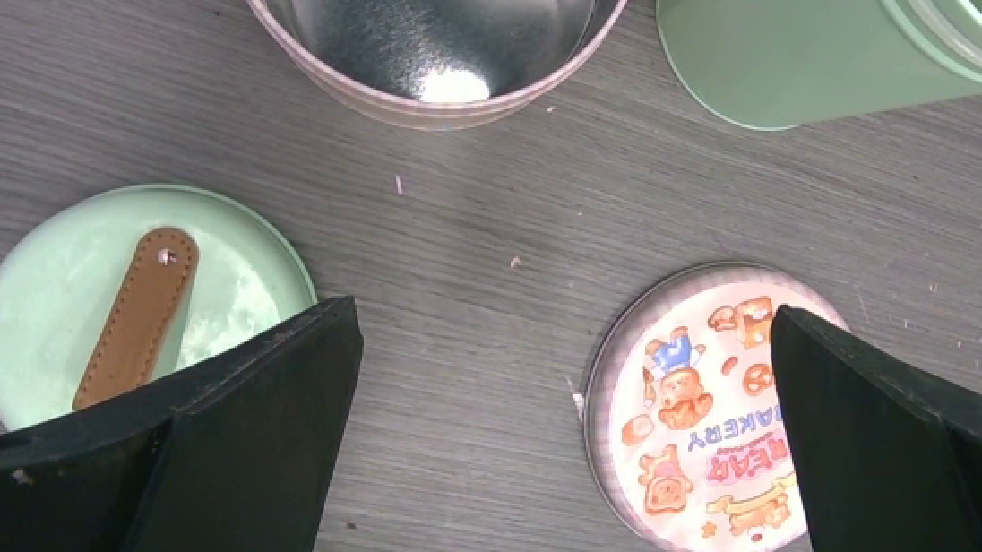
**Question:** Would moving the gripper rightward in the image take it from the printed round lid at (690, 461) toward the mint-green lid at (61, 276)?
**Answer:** no

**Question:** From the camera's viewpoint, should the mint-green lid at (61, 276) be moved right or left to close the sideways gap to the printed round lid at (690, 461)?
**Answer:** right

